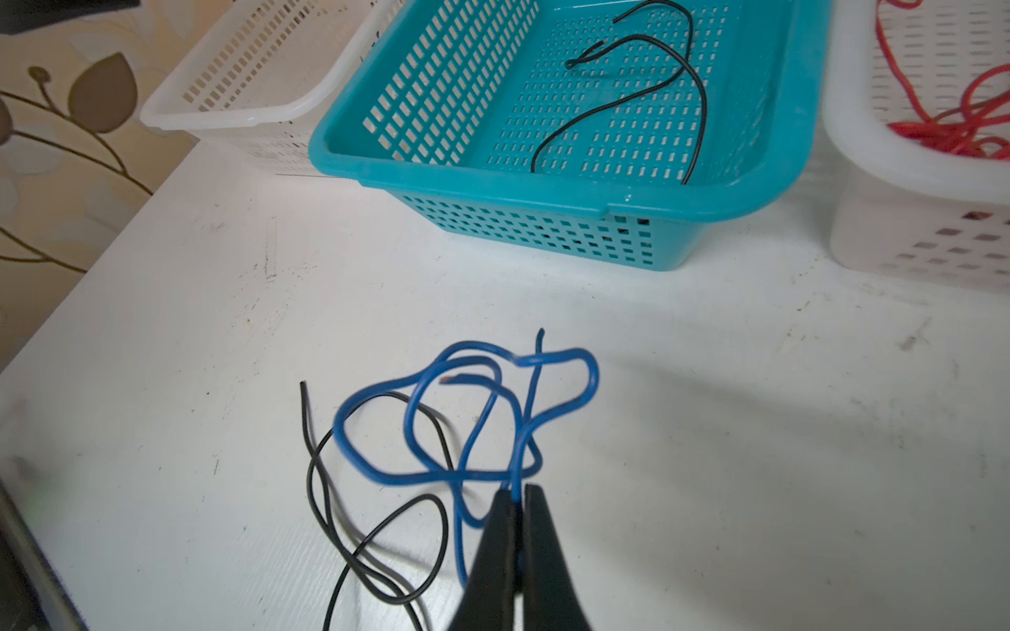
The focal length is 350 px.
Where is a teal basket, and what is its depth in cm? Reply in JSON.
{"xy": [461, 90], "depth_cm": 30.7}
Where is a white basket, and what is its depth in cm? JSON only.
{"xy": [923, 206], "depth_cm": 13.1}
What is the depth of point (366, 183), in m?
0.195
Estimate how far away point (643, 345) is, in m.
0.216
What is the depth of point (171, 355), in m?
0.346
